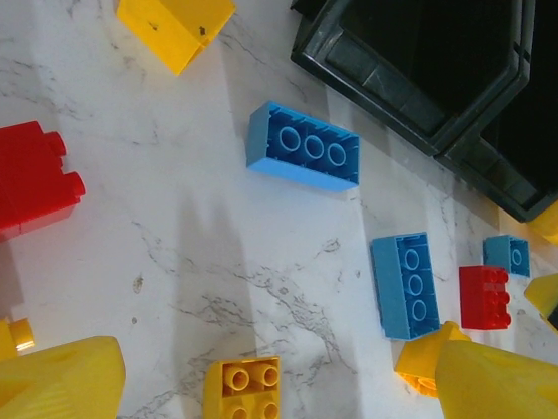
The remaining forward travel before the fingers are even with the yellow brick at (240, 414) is 44 mm.
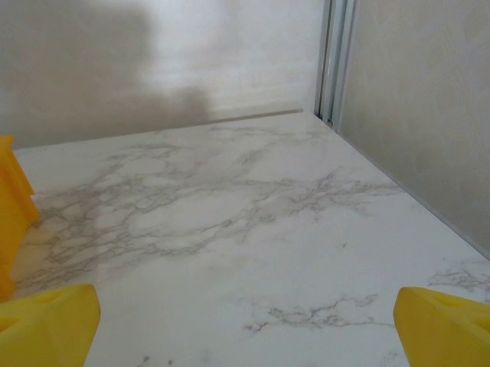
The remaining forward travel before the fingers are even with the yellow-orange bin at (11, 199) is 157 mm.
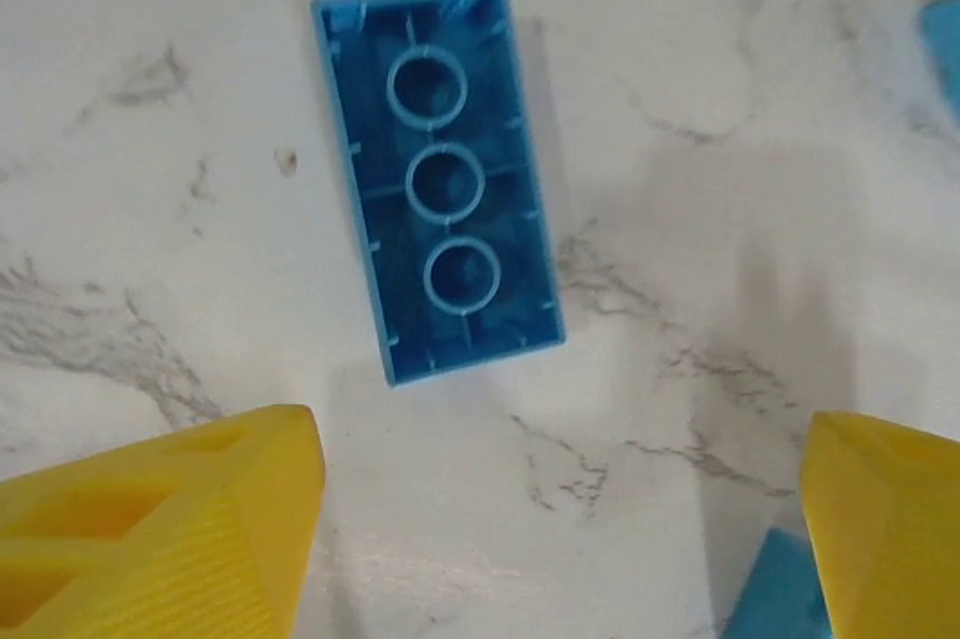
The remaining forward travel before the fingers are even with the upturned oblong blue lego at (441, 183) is 41 mm.
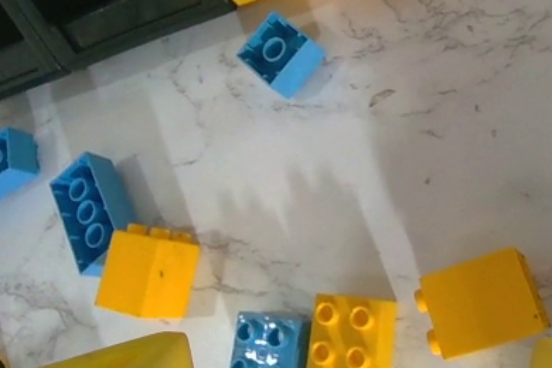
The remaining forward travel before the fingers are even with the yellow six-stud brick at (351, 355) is 103 mm.
